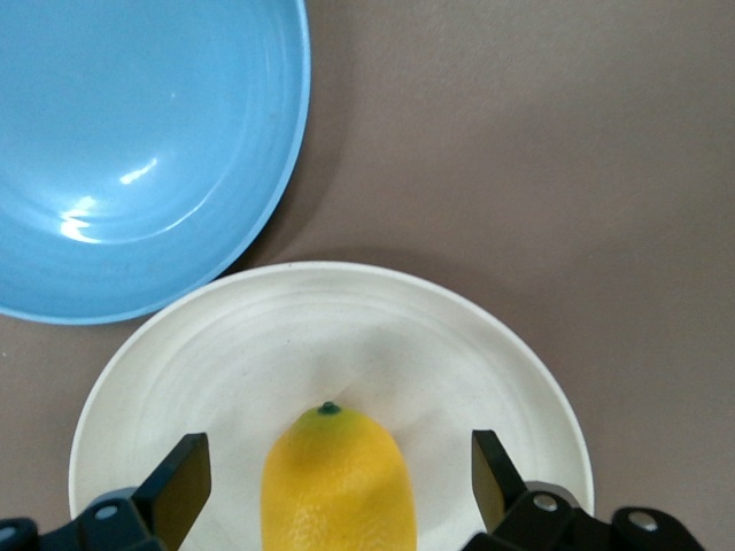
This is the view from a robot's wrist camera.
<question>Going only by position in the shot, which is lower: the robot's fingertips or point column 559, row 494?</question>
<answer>Point column 559, row 494</answer>
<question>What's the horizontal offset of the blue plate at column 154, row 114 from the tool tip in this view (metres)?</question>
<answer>Left 0.076 metres</answer>
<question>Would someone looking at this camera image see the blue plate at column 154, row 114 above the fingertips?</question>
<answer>Yes</answer>
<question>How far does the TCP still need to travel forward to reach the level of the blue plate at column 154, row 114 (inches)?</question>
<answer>Around 1.2 inches</answer>
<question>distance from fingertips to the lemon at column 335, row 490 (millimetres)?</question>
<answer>Around 17 millimetres</answer>
